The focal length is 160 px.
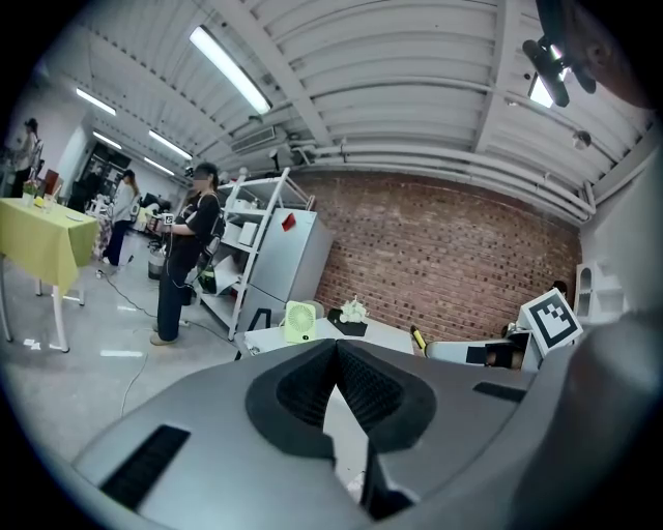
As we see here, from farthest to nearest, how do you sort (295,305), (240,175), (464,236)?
(240,175) > (464,236) > (295,305)

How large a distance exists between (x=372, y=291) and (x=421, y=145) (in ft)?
6.479

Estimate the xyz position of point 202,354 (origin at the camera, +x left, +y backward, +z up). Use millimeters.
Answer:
(1162, -1022, -816)

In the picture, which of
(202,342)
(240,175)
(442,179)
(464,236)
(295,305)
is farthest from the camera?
(240,175)

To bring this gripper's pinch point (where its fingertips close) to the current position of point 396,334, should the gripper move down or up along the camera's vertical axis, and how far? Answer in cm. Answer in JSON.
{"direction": "down", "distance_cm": 53.0}

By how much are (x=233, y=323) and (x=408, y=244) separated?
209.0 centimetres

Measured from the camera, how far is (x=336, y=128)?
1.785 metres

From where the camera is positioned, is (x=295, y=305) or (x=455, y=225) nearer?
(x=295, y=305)

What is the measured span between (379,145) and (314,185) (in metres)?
1.142

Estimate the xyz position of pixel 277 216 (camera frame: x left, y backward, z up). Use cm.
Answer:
(59.1, -153.7, 47.4)

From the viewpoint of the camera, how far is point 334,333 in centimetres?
79.2

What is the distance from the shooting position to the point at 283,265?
1.392 m

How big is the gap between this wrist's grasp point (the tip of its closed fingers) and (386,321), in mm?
1634

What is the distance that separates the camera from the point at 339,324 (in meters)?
0.894

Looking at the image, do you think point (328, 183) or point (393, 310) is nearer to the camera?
point (393, 310)

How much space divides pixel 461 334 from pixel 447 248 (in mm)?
907

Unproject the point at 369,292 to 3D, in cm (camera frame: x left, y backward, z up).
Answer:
(-38.5, -167.6, -33.0)

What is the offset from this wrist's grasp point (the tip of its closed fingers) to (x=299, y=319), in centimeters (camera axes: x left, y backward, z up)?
(14.9, -50.5, -18.1)

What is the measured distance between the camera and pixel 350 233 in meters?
1.897

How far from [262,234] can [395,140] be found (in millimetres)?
2046

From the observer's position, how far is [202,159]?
301.7 centimetres

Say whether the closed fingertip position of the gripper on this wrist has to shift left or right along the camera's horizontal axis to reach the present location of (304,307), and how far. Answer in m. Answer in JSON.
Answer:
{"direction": "left", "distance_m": 0.138}

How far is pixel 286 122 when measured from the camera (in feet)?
5.942

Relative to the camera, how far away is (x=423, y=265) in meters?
1.526

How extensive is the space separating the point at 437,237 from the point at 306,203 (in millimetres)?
1723

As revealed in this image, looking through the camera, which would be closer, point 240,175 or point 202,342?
point 202,342

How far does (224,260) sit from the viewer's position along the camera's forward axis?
182.7cm
